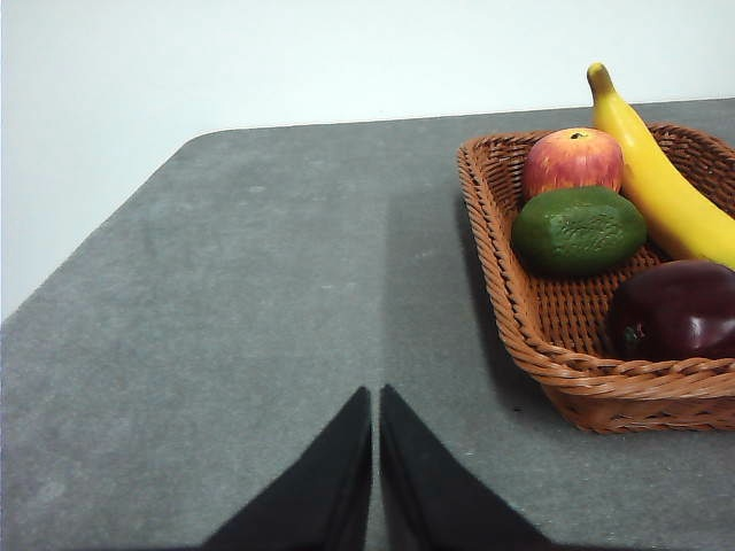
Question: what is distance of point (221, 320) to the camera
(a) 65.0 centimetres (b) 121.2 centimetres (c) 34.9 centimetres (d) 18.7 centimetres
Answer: c

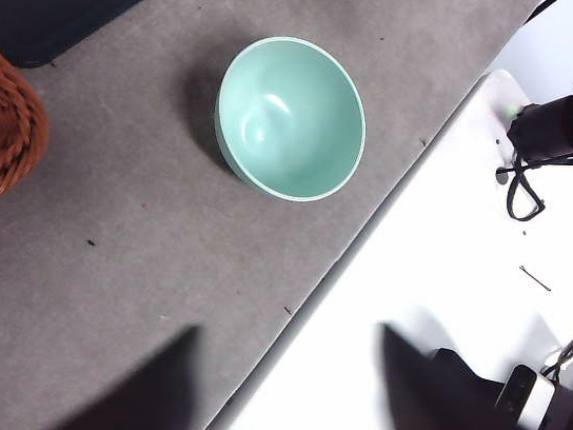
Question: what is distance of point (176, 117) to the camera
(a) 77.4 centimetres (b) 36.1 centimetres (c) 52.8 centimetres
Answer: b

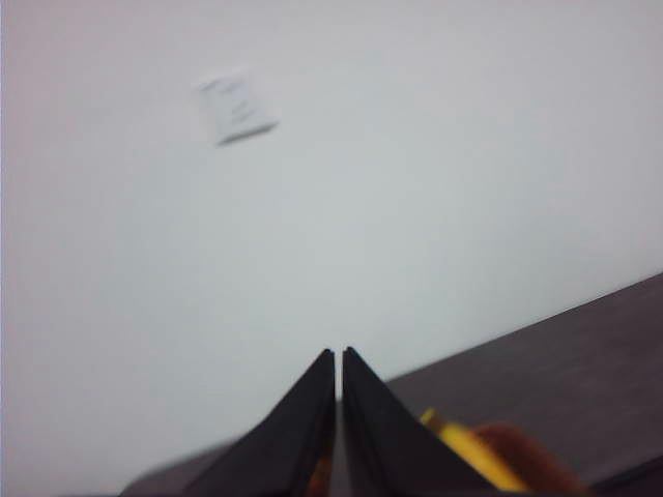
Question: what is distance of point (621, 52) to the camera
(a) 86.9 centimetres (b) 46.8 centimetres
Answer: a

